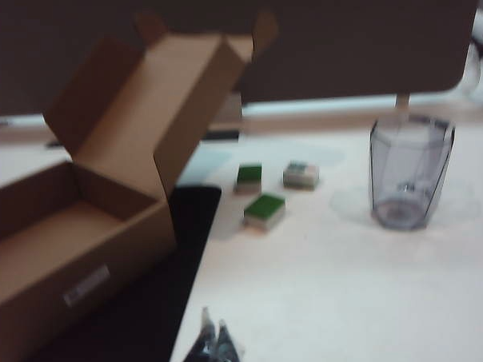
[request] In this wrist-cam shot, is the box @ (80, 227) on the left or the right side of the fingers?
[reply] With the gripper as reference, the box @ (80, 227) sits to the left.
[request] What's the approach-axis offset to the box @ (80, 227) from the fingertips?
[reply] The approach depth from the fingertips to the box @ (80, 227) is about 29.3 centimetres.
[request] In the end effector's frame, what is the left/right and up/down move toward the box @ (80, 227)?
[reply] To center the box @ (80, 227) on the tool axis, the gripper moves 20.5 centimetres to the left and 19.2 centimetres down.
